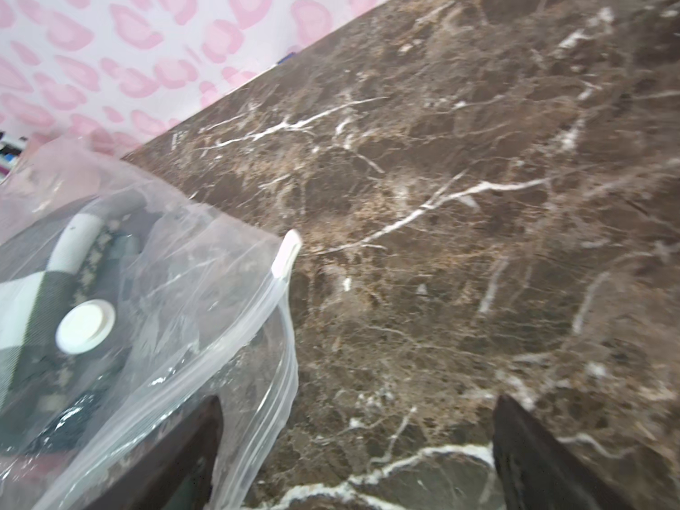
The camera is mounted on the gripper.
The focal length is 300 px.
**Question:** Locate the round white valve cap with one point.
**Answer:** <84, 326>

